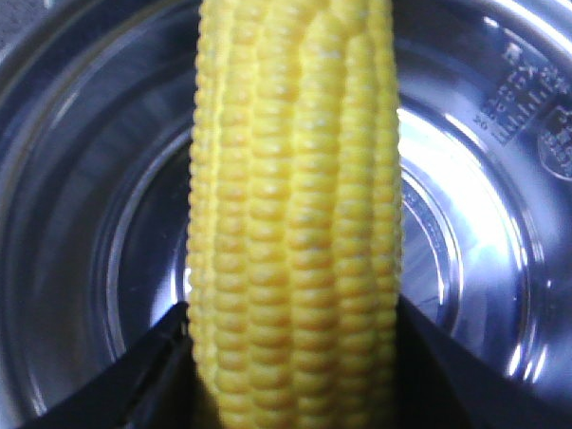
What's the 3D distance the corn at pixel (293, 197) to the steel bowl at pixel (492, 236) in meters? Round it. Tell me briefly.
Straight line: 0.14 m.
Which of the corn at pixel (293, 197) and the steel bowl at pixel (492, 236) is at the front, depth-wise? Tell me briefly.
The corn, by the look of it.
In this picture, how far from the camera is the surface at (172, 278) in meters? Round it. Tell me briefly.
0.21 m.
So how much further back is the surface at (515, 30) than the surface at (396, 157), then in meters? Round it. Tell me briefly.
Roughly 0.06 m.
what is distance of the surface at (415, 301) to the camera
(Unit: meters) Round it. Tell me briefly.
About 0.21 m from the camera.
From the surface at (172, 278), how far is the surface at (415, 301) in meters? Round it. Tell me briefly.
My estimate is 0.11 m.
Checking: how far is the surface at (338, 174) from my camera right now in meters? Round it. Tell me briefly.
It's about 0.09 m away.
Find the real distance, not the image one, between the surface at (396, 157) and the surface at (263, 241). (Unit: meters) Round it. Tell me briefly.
Best guess: 0.03 m.
